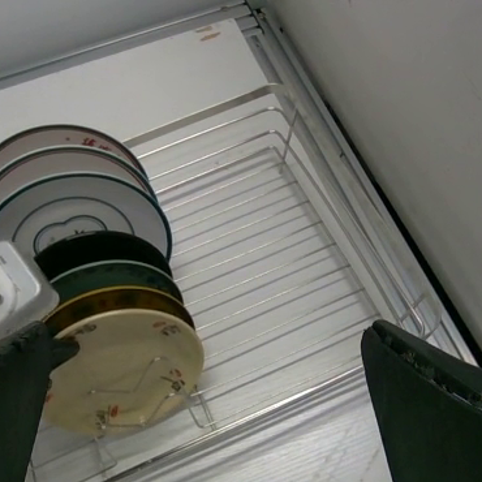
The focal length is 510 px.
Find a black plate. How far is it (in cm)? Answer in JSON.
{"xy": [78, 250], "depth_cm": 43.7}
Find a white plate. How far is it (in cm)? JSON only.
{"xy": [52, 209], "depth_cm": 45.4}
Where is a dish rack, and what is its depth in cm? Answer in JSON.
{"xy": [287, 261], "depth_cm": 56.3}
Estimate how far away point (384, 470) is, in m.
0.456
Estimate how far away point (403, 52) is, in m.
0.482
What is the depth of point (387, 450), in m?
0.128
